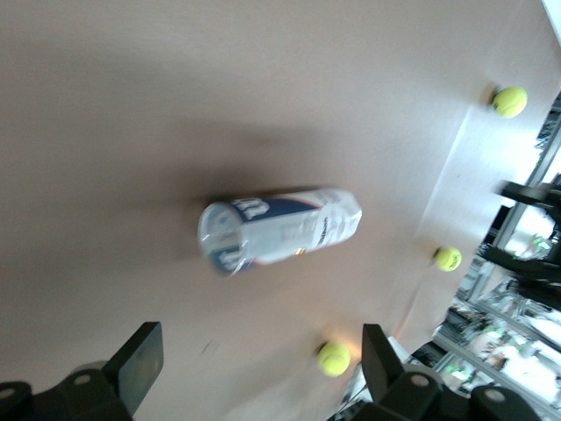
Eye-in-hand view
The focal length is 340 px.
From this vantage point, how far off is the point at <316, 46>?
approx. 37.0 cm

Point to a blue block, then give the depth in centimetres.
I'd need a view that shows the blue block, and this one doesn't.

